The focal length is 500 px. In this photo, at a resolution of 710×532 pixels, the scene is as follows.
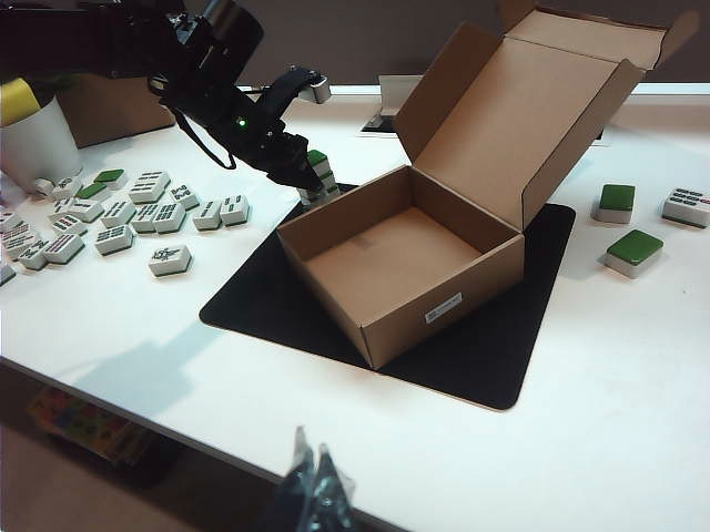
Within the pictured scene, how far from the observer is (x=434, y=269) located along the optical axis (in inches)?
21.96

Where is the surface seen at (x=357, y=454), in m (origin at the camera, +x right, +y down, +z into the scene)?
(-0.003, 0.157, 0.417)

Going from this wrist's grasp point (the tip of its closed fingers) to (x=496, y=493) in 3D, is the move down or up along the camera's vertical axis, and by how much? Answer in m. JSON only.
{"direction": "down", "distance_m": 0.132}

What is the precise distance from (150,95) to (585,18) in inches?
31.88

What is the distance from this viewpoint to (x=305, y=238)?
60.0 cm

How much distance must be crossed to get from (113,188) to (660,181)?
0.826 m

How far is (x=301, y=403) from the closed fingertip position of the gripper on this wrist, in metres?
0.385

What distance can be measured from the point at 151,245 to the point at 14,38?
0.372 meters

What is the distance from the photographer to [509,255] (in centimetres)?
48.3

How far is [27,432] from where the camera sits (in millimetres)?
1464

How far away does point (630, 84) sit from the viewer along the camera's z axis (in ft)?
1.467

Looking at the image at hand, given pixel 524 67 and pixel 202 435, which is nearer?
pixel 202 435

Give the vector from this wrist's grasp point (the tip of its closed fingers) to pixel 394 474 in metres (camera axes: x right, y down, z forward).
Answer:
(0.035, 0.129, 0.303)

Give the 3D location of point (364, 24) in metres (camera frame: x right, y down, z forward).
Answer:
(0.005, -0.408, 0.863)

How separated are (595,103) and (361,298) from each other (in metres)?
0.289

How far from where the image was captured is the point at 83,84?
97.4cm

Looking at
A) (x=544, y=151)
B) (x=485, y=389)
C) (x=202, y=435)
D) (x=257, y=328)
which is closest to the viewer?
(x=485, y=389)

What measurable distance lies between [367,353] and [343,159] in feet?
1.399

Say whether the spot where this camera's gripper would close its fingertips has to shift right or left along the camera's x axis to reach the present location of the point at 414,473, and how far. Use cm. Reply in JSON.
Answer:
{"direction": "right", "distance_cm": 5.0}

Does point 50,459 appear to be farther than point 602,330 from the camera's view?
Yes

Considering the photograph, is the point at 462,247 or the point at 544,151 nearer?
the point at 544,151

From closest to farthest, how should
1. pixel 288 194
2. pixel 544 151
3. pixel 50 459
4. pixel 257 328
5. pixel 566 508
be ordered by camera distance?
1. pixel 566 508
2. pixel 544 151
3. pixel 257 328
4. pixel 288 194
5. pixel 50 459

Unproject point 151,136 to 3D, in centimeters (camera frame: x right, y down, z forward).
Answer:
(-42.6, -25.9, 102.7)

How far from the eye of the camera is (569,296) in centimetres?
49.7

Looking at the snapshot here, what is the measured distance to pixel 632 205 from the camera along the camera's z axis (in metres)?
0.575

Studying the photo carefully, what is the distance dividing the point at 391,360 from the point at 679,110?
55.8 cm

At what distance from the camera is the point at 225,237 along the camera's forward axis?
700mm
